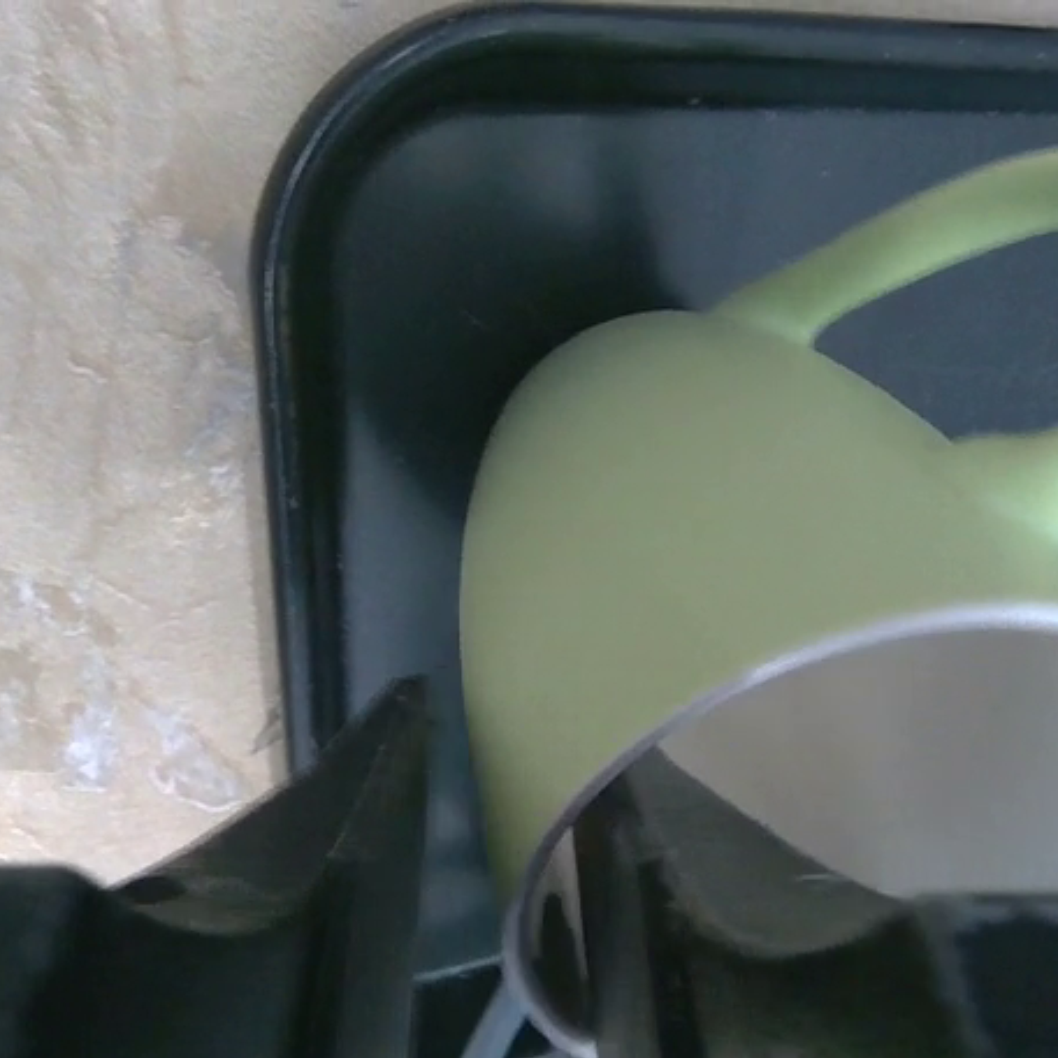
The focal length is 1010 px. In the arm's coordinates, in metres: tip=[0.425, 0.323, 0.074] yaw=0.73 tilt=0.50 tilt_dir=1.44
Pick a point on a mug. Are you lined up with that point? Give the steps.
Mug: pixel (785, 592)
Where the gripper would land: (382, 576)
Gap right in the picture ≈ 0.014 m
Gap up in the picture ≈ 0.045 m
Picture right, in the arm's axes = (cos(yaw), sin(yaw)) = (cos(0.73), sin(0.73)) = (0.745, 0.667)
Picture up, in the arm's axes = (-sin(yaw), cos(yaw)) = (-0.667, 0.745)
Move = gap right × picture right + gap up × picture up = 0.014 × (0.745, 0.667) + 0.045 × (-0.667, 0.745) = (-0.020, 0.043) m
Target = tip + move = (0.425, 0.323) + (-0.020, 0.043) = (0.405, 0.366) m
Length of the move = √((-0.020)² + 0.043²) = 0.047 m
Lined up (within 0.02 m)? 0.047 ≥ 0.02, so no
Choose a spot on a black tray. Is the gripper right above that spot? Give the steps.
Black tray: pixel (558, 168)
Where the gripper would land: (382, 576)
Gap right in the picture ≈ 0.032 m
Gap up in the picture ≈ 0.073 m
Picture right, in the arm's axes = (cos(yaw), sin(yaw)) = (cos(0.73), sin(0.73)) = (0.745, 0.667)
Picture up, in the arm's axes = (-sin(yaw), cos(yaw)) = (-0.667, 0.745)
Move = gap right × picture right + gap up × picture up = 0.032 × (0.745, 0.667) + 0.073 × (-0.667, 0.745) = (-0.025, 0.076) m
Target = tip + move = (0.425, 0.323) + (-0.025, 0.076) = (0.400, 0.399) m
Length of the move = √((-0.025)² + 0.076²) = 0.080 m
Lined up (within 0.02 m)? 0.080 ≥ 0.02, so no
